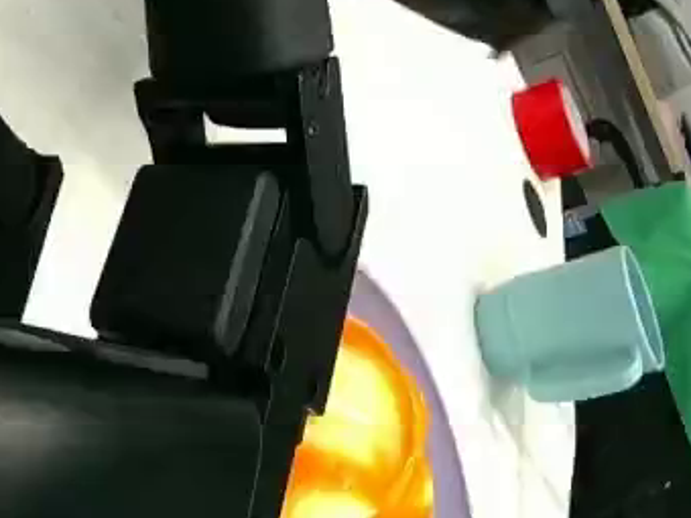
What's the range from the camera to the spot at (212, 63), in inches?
Approx. 4 inches

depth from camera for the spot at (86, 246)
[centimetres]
Approx. 26 centimetres

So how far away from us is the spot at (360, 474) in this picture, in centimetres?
Approx. 28 centimetres

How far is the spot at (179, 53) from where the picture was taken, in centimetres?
Approx. 10 centimetres

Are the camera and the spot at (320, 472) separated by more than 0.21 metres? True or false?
True

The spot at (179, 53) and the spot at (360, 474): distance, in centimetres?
Approx. 21 centimetres

